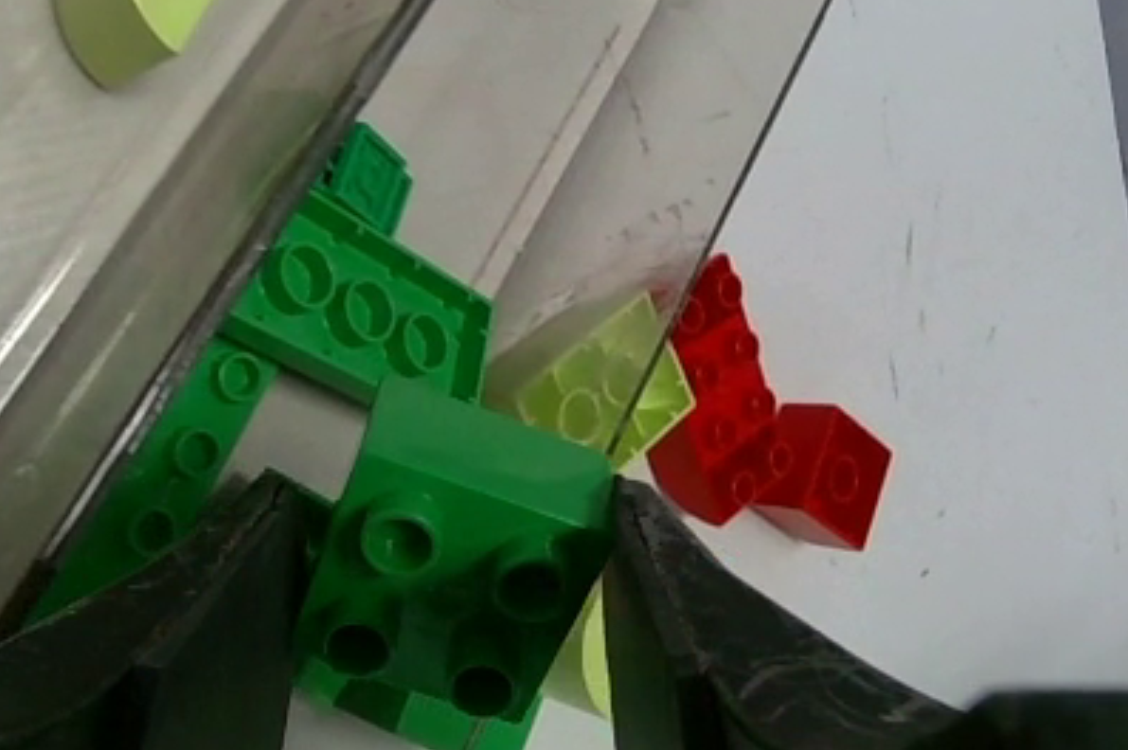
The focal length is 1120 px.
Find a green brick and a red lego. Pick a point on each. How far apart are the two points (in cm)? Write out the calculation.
Green brick: at (348, 311), depth ≈ 21.6 cm
Red lego: at (828, 498), depth ≈ 30.9 cm
Difference in the image plane ≈ 12.9 cm
Depth difference = 30.9 - 21.6 = 9.3 cm
Straight-line distance = √(difference in the image plane² + depth difference²) = √(12.9² + 9.3²) = 15.9 cm
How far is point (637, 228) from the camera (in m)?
0.239
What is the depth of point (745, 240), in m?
0.318
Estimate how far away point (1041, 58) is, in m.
0.422
